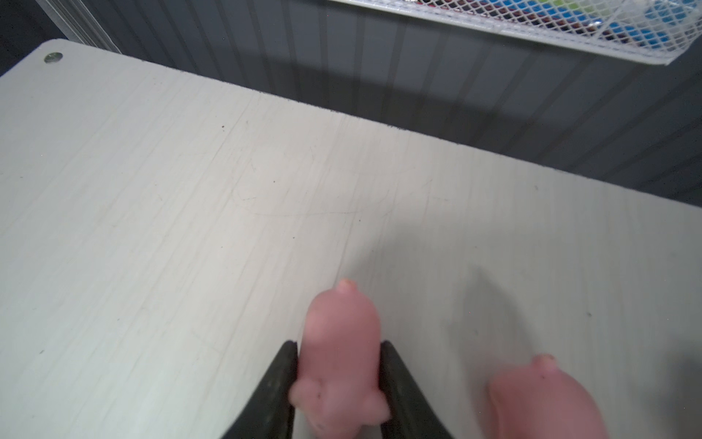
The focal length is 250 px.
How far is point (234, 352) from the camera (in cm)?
10.4
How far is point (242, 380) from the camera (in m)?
0.100
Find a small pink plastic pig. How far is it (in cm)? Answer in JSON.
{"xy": [340, 398], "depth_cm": 7.0}
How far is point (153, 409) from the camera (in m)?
0.096
